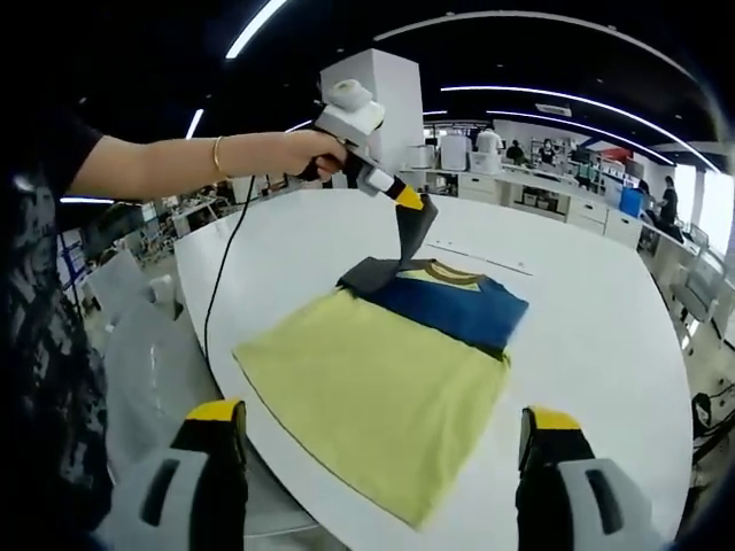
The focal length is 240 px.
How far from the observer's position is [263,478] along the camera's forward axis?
7.20 inches

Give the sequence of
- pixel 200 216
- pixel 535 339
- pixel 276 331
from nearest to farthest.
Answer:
1. pixel 535 339
2. pixel 276 331
3. pixel 200 216

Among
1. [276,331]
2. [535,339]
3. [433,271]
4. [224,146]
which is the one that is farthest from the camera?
[433,271]

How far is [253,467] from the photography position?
0.629 ft

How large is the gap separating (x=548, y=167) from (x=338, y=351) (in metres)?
5.97

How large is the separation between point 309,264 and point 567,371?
0.58 meters

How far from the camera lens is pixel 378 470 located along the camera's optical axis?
0.19 metres

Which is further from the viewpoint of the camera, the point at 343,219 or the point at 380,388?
the point at 343,219

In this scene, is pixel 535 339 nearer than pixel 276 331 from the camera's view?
Yes

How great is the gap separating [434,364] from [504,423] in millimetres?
120

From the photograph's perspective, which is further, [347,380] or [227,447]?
[347,380]

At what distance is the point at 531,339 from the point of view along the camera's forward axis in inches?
12.39

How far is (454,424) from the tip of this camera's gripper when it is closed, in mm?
148

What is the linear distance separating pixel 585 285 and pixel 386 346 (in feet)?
1.59

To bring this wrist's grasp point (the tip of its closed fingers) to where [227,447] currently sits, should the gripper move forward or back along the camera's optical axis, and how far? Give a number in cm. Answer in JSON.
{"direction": "back", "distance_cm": 6.7}

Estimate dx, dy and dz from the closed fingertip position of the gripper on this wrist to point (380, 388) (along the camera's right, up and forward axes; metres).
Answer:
(-0.009, -0.058, 0.150)

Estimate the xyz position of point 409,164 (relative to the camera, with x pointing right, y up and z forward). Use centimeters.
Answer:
(34.7, 148.4, 247.1)

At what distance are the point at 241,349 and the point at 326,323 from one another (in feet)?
0.50

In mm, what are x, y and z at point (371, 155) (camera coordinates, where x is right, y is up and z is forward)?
(-89, 1648, 2533)

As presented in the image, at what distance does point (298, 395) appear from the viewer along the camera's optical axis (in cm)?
27.5

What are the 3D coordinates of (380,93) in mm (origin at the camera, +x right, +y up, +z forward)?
(19, 2323, 2084)

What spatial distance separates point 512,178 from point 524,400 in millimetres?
2423

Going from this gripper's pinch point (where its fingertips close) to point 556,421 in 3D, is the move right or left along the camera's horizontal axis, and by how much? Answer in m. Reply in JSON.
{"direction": "right", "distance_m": 0.066}

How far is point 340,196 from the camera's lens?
130.0 centimetres

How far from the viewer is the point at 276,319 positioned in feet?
1.33

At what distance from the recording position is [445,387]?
0.27 m

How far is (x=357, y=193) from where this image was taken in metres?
1.33
